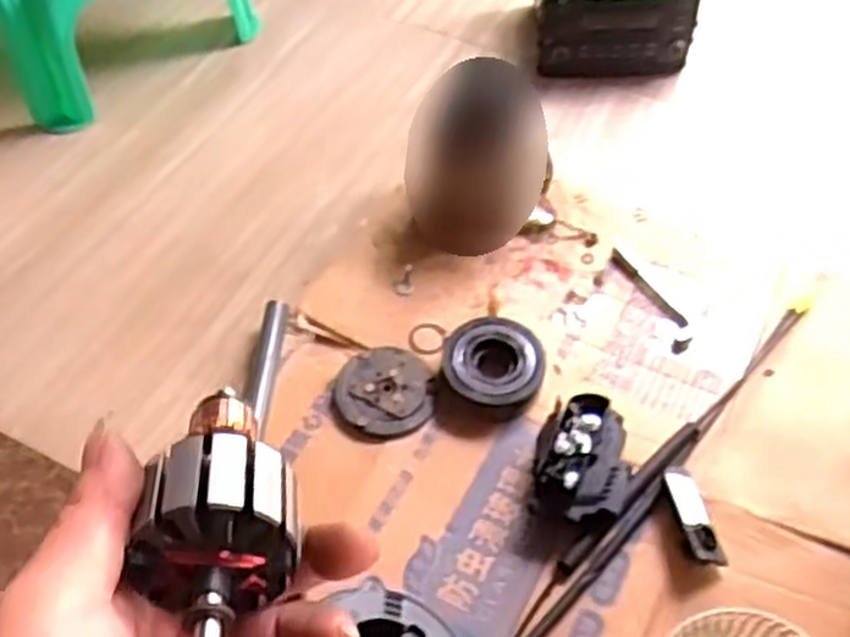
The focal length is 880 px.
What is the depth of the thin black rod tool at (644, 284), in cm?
98.2
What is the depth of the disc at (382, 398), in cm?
88.8
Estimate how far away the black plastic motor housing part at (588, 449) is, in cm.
80.8
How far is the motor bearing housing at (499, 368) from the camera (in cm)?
89.2
